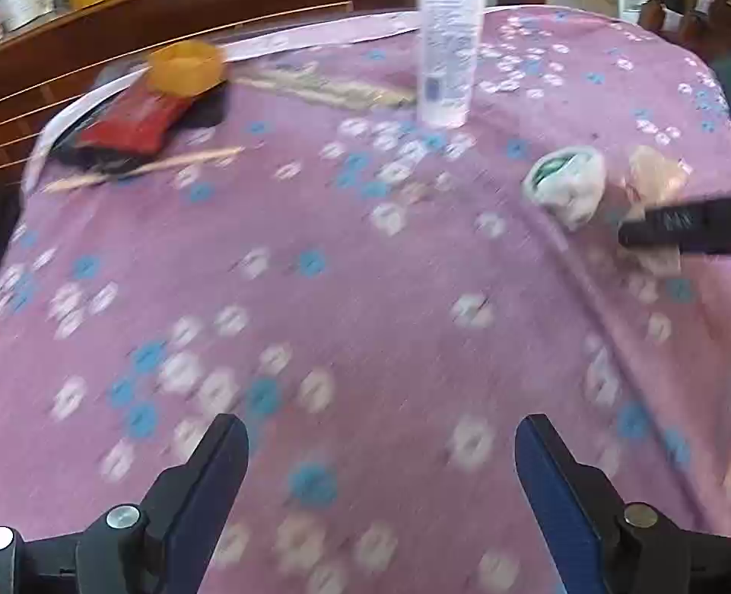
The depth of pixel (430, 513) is 0.206 m.
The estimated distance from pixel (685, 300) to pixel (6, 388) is 0.476 m.
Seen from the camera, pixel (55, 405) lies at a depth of 0.243 m.
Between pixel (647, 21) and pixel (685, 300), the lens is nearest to pixel (685, 300).
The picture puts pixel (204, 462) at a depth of 0.094 m.
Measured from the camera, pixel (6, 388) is 0.248 m away.
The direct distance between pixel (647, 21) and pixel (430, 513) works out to 3.338 m.
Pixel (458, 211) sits 0.332 m from the camera.
